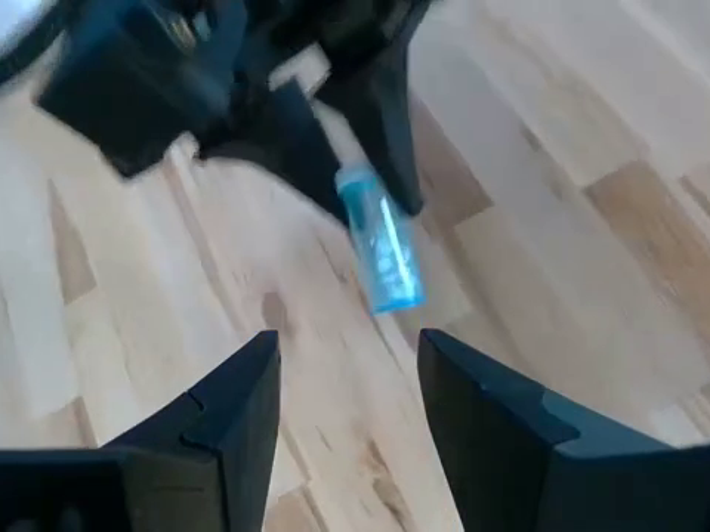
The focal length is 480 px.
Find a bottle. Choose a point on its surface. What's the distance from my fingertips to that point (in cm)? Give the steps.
Where the fingertips would meet: at (358, 348), depth ≈ 10.9 cm
Bottle: at (392, 281), depth ≈ 18.0 cm
Ahead = object depth - fingertip depth = 18.0 - 10.9 = 7.1 cm
Right of the fingertips ≈ 2.0 cm
Down from the fingertips ≈ -1.3 cm
Distance = sqrt(ahead^2 + right^2 + down^2) = sqrt(7.1^2 + 2.0^2 + (-1.3)^2) = 7.5 cm
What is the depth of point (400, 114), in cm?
19.1
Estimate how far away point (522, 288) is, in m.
0.273
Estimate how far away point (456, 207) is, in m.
0.296
